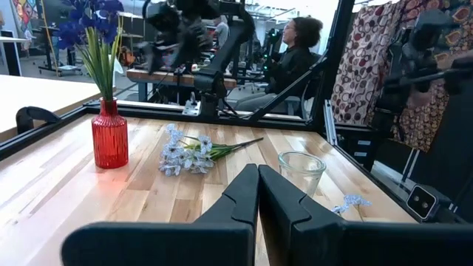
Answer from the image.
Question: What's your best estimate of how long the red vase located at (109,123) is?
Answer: Approximately 12.4 centimeters.

